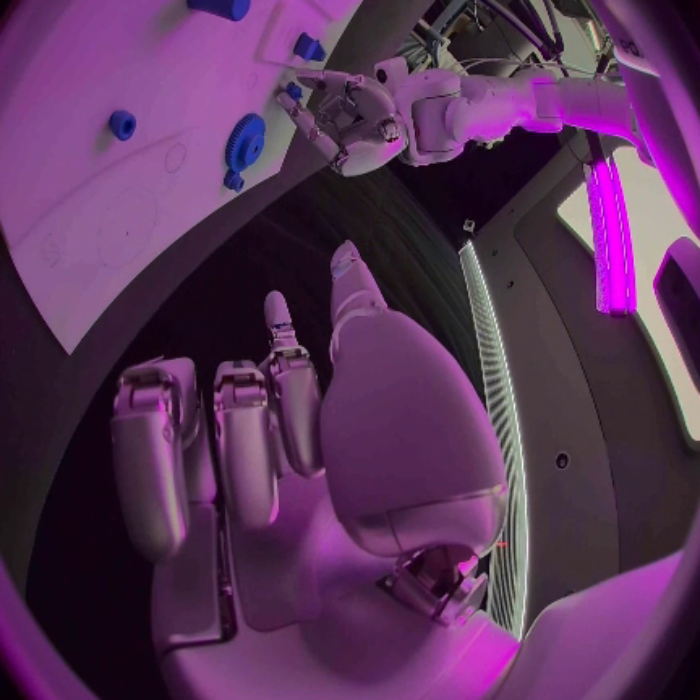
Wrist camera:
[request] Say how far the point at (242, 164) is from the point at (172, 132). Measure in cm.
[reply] 10.3
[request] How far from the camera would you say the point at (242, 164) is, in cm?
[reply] 19.8
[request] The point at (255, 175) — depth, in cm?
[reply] 25.6
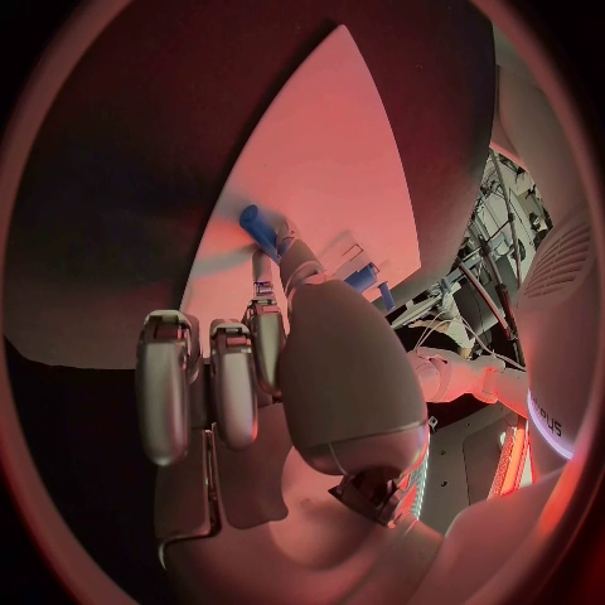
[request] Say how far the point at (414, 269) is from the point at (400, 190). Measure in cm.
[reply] 24.5
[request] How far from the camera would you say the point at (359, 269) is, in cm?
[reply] 17.8
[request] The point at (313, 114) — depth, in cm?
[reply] 6.6
